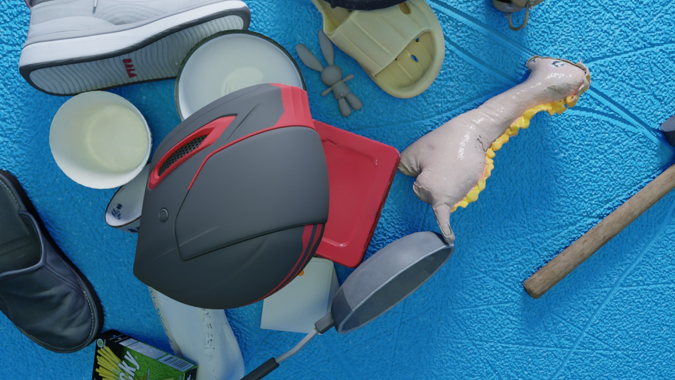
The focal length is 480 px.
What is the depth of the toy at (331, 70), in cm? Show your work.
Endpoints: (301, 43), (349, 115)
Actual size ≈ 11.1 cm
Size in pixels = √((349 - 301)² + (115 - 43)²) = 87 px
Depth = focal length × actual size / size in pixels = 480 × 11.1 / 87 = 61.2 cm
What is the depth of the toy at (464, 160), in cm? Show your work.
Endpoints: (584, 64), (439, 230)
Actual size ≈ 27.4 cm
Size in pixels = √((584 - 439)² + (230 - 64)²) = 220 px
Depth = focal length × actual size / size in pixels = 480 × 27.4 / 220 = 59.8 cm
